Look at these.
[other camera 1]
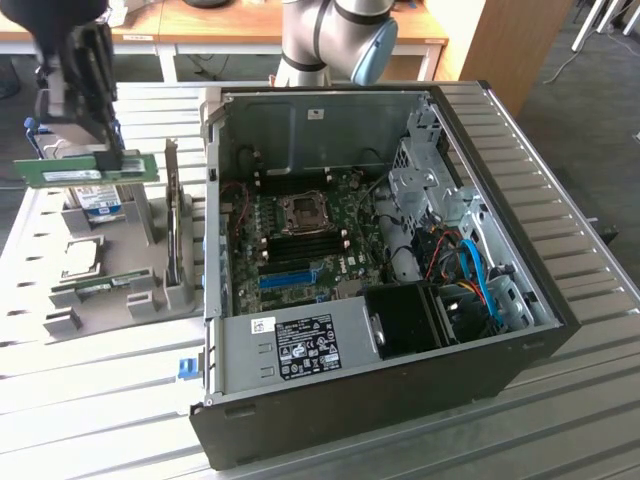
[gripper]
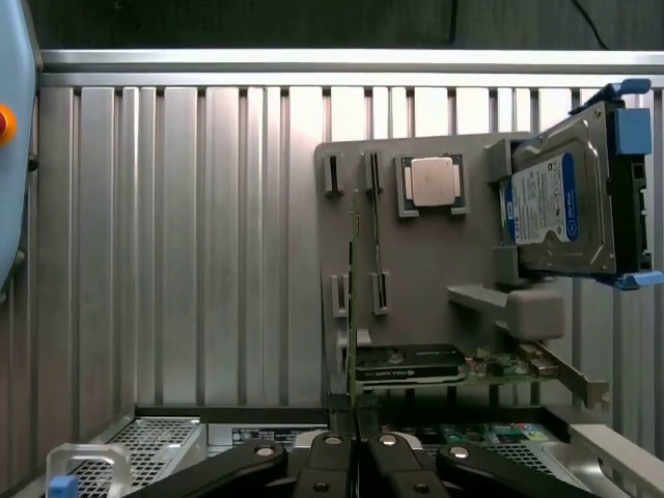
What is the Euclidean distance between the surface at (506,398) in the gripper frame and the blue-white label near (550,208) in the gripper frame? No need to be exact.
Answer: I'd say 191 millimeters.
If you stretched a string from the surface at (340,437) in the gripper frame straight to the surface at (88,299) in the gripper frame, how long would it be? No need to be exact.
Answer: roughly 360 millimeters
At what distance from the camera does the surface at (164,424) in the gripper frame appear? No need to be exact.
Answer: 362 millimeters from the camera.
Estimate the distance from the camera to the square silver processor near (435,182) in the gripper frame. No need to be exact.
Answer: It's roughly 366 millimeters from the lens.
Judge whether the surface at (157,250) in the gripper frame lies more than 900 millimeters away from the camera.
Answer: no
